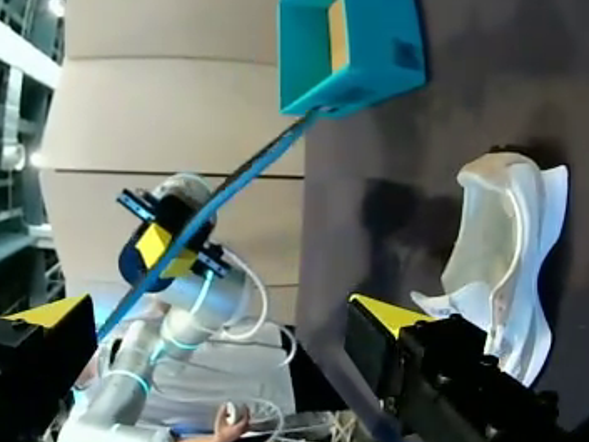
[INFO] spatial distance the surface at (4, 322) to the surface at (342, 382): 0.8 metres.
[INFO] spatial distance the surface at (7, 284) to the surface at (32, 199): 1.9 metres.
[INFO] spatial distance the surface at (10, 92) to the surface at (197, 424): 6.3 metres.
[INFO] lens-to-surface at (10, 92) distance: 4.3 metres.
[INFO] nearer item, the surface at (49, 202) vs the surface at (7, 284): The surface at (49, 202).
